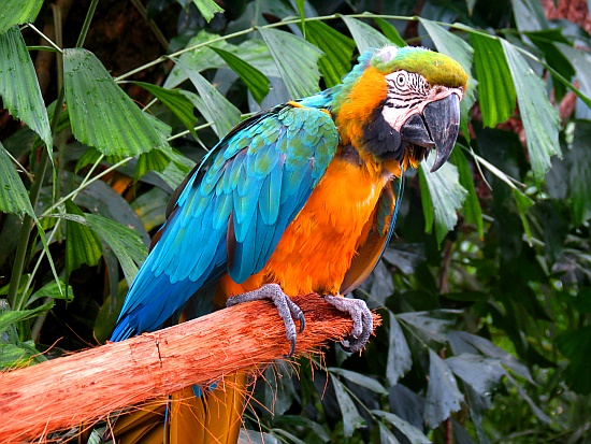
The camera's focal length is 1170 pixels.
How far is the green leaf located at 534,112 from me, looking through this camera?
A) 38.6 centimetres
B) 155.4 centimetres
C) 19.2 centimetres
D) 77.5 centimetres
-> B
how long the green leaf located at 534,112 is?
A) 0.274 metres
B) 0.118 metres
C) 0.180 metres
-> C
